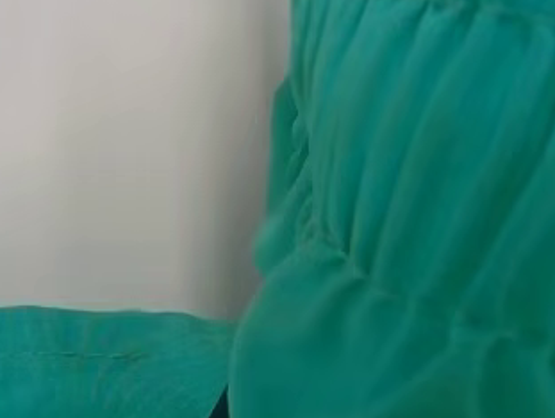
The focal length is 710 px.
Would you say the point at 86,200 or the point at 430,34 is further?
the point at 86,200

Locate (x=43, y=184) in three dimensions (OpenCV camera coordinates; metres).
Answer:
(-0.066, -0.007, 0.201)

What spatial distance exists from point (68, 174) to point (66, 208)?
0.45 inches

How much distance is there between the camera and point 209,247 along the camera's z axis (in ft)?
0.611

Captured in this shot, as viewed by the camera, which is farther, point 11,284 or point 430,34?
point 11,284

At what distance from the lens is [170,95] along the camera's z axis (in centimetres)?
21.4

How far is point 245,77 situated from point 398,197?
156 millimetres

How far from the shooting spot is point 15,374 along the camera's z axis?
11.0 cm

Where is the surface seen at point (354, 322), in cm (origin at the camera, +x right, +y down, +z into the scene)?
(0.7, 1.1, 6.6)

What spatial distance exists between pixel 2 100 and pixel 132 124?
4.3 cm

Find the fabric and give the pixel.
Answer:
[429, 347]

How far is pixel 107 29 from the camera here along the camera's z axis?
0.747ft

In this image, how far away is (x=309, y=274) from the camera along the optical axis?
71 millimetres

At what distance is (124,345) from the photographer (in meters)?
0.112

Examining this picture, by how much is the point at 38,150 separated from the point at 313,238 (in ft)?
0.497

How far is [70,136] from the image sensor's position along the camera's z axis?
0.209 metres

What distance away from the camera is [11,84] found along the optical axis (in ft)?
0.721
